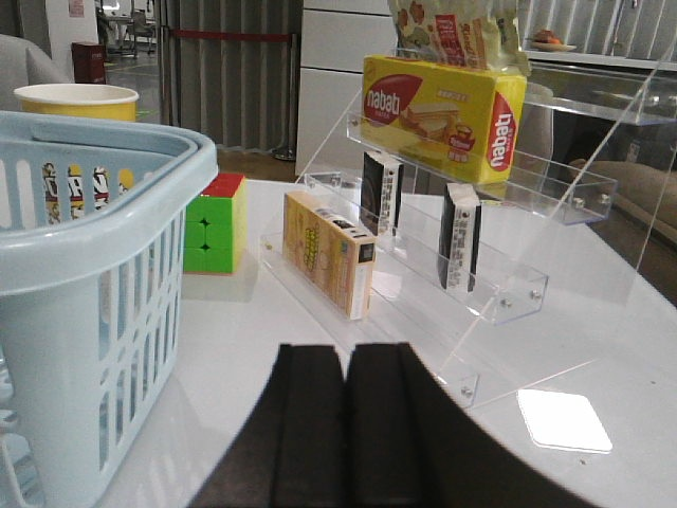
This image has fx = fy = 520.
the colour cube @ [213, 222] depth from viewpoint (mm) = 551
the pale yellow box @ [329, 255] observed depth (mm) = 513
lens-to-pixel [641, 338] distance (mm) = 524
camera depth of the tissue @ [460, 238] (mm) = 401
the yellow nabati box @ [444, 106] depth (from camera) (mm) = 474
